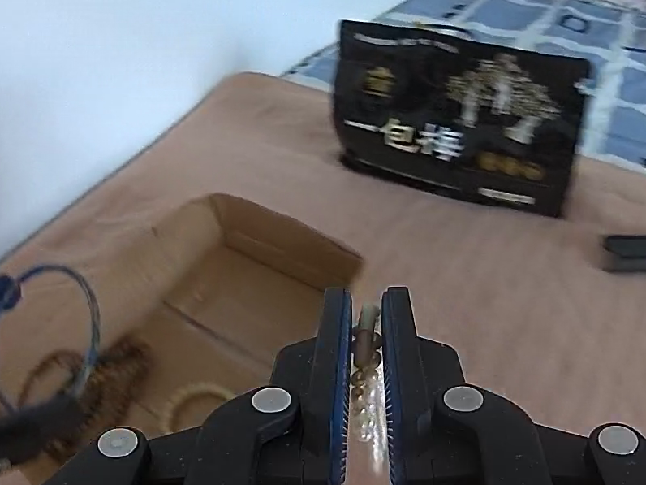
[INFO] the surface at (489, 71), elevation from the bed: 127 mm
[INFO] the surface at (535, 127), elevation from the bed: 86 mm
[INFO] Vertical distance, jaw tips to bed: 201 mm
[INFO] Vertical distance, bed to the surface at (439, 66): 122 mm
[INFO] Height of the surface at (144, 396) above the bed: 0 mm
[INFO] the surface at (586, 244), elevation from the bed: 0 mm
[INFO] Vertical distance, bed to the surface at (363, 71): 107 mm
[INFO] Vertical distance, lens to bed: 308 mm
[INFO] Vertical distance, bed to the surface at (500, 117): 88 mm
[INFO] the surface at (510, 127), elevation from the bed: 81 mm
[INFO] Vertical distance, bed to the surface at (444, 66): 123 mm
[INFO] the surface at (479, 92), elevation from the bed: 107 mm
